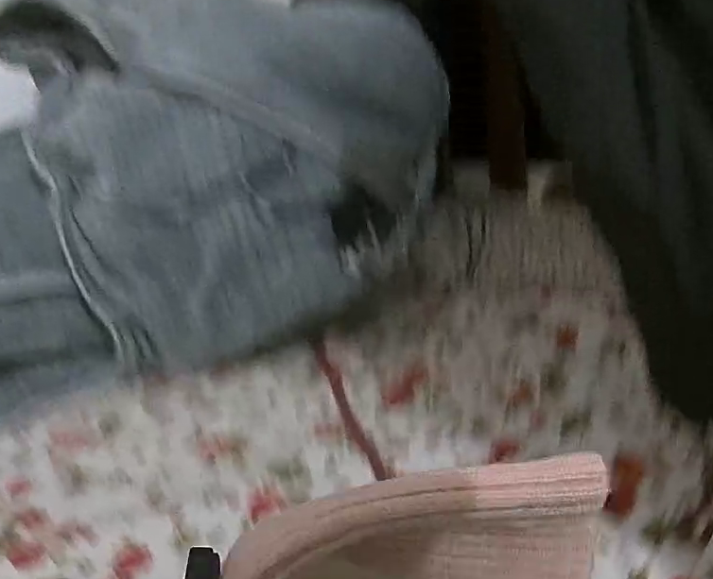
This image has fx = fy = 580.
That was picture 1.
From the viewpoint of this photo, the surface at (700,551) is twenty centimetres away.
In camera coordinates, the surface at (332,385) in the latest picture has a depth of thirty-eight centimetres.
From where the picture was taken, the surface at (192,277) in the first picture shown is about thirty-nine centimetres away.
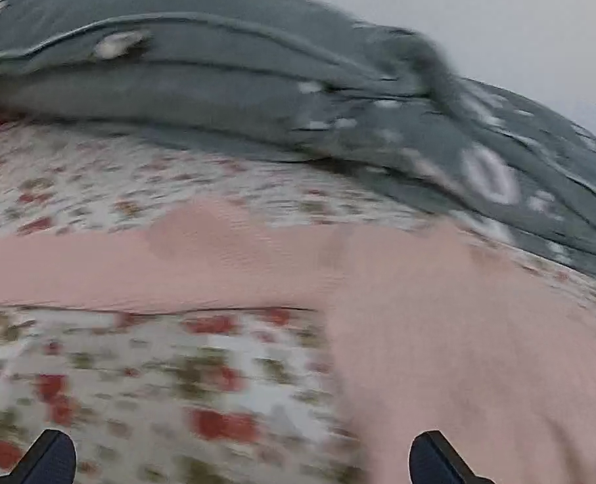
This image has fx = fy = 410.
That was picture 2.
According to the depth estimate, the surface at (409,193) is fifty-four centimetres from the camera.
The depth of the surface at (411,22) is seventy-two centimetres.
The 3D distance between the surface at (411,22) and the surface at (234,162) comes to fifty-one centimetres.
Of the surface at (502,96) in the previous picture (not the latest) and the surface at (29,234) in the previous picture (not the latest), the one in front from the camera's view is the surface at (29,234) in the previous picture (not the latest).
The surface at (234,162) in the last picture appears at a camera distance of fifty-three centimetres.
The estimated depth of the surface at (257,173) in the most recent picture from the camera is fifty-one centimetres.
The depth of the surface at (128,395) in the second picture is nineteen centimetres.
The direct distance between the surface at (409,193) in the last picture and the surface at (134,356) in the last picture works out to forty-three centimetres.
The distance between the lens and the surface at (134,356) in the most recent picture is twenty-one centimetres.
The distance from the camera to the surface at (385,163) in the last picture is fifty-three centimetres.
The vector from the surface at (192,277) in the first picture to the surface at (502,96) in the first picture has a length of thirty-three centimetres.
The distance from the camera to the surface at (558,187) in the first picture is fifty-four centimetres.
